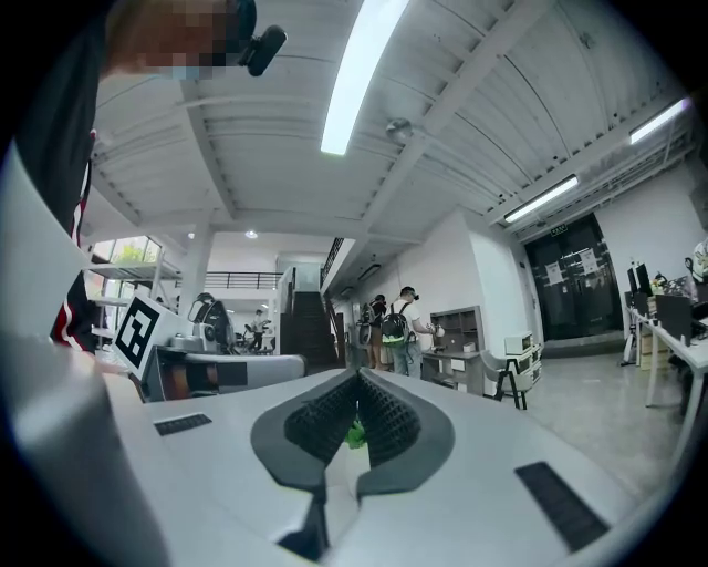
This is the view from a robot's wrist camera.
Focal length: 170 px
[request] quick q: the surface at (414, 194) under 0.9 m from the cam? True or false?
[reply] False.
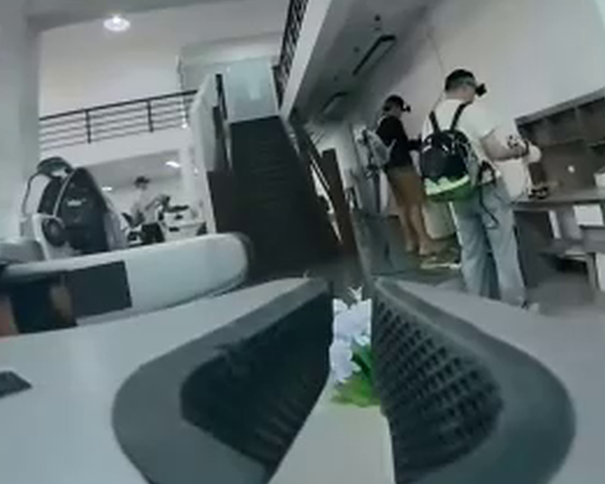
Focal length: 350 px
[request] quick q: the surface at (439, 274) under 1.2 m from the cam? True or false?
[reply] False.
